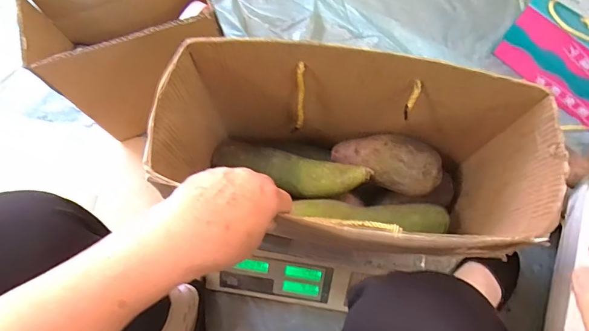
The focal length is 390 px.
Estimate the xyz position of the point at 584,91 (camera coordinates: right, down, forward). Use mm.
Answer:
(514, -131, 699)

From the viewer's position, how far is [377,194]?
22.15 inches

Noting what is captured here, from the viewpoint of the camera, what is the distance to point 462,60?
0.81 meters

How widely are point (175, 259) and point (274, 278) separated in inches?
16.54

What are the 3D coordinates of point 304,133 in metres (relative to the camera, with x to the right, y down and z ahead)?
(0.014, -0.047, 0.569)

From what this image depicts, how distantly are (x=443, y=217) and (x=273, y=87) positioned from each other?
266 millimetres

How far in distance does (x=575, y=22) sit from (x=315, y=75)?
51.0 cm

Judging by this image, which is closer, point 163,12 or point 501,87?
point 501,87

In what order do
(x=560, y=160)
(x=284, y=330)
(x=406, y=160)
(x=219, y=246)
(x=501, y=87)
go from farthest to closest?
(x=284, y=330) → (x=406, y=160) → (x=501, y=87) → (x=560, y=160) → (x=219, y=246)

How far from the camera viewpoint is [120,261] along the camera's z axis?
0.22 metres

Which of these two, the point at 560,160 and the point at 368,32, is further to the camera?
the point at 368,32

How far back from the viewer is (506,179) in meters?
0.44

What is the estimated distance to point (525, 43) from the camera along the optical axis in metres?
0.72

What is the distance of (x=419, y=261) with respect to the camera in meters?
0.58

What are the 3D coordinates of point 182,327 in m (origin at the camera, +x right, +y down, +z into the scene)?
(-0.155, 0.225, 0.547)

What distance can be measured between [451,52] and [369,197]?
0.43m

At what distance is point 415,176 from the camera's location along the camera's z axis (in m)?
0.48

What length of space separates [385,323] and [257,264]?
0.38 meters

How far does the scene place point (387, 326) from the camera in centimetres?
27.3

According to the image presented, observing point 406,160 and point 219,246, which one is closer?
point 219,246

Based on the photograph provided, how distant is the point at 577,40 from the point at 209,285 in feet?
2.40

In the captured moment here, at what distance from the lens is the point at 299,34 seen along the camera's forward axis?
830mm

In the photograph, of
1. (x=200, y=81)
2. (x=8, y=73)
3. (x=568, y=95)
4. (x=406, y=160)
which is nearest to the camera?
(x=200, y=81)
